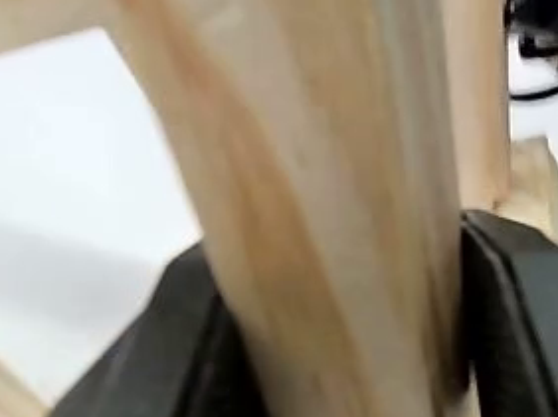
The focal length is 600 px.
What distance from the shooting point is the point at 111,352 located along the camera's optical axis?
0.064 m

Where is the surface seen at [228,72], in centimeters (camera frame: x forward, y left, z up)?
(5.6, 0.5, 1.3)

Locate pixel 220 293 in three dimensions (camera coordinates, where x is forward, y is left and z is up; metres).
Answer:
(0.068, 0.006, -0.010)

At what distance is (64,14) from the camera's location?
0.198ft

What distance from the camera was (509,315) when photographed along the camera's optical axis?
63 millimetres

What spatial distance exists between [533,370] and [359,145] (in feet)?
0.092

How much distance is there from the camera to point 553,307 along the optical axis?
0.061 m

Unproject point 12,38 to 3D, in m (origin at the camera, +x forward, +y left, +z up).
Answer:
(0.064, 0.027, 0.017)

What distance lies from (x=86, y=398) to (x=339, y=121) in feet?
0.119

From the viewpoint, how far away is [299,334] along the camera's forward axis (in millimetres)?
67

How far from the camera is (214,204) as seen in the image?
6.2 centimetres

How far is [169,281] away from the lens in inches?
2.83

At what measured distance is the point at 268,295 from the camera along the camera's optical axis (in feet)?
0.215

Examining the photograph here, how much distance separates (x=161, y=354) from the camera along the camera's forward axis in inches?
2.45
